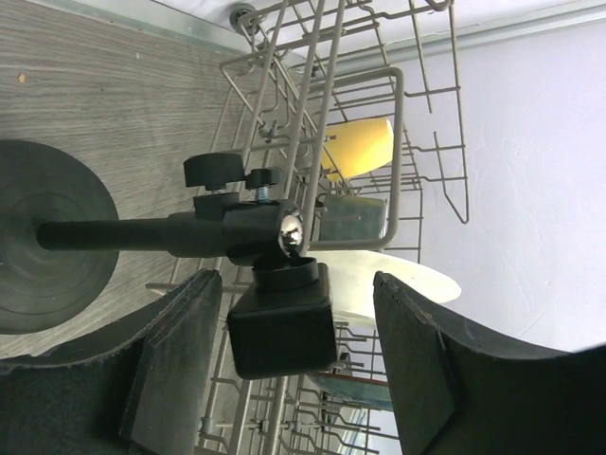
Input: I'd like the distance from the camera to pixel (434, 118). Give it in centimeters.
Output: 67.7 cm.
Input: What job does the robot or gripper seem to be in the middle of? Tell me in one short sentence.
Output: It seems to be working at a dish rack, perhaps placing or picking up dishes, though the exact step isn't clear.
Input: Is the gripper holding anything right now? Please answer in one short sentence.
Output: The gripper doesn't appear to be holding anything, as its dark fingers are apart with a black clamp-like fixture between them in view.
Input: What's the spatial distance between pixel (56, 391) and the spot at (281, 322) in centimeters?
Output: 8.0 cm.
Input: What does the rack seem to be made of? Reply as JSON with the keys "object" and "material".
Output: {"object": "rack", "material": "metal wire"}
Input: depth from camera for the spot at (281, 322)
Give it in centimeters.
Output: 12.5 cm.
